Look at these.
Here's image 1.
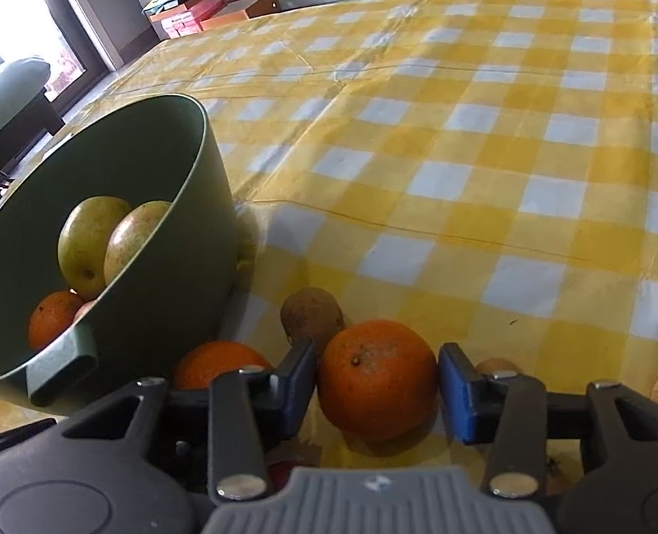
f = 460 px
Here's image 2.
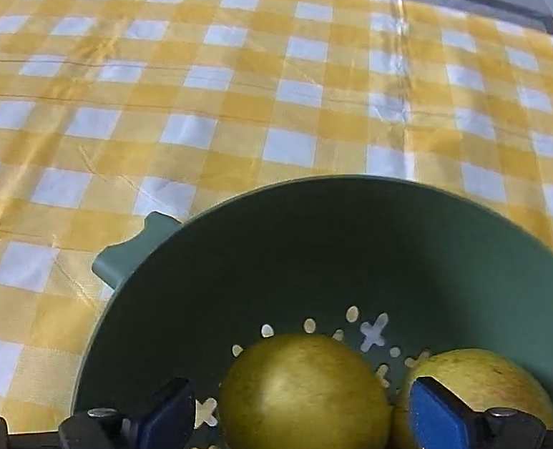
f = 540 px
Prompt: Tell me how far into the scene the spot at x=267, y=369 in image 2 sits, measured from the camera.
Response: Roughly 183 mm from the viewpoint.

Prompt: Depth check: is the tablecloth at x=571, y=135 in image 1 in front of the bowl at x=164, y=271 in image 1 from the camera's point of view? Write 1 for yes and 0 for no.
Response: 0

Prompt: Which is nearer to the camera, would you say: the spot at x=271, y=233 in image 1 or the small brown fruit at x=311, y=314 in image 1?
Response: The closer one is the small brown fruit at x=311, y=314 in image 1.

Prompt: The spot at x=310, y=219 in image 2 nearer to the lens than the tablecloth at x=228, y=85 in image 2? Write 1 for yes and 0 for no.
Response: 1

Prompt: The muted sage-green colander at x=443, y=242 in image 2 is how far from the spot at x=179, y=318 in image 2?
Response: Just about 111 mm.

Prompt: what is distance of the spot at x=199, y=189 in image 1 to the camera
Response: 180 mm from the camera.

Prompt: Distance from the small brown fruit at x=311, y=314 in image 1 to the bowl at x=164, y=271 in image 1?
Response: 62 mm

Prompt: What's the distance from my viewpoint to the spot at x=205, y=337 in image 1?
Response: Looks like 210 mm.

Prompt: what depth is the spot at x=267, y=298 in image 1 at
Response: 229 mm or so.

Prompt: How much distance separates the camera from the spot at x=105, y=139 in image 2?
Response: Approximately 320 mm.

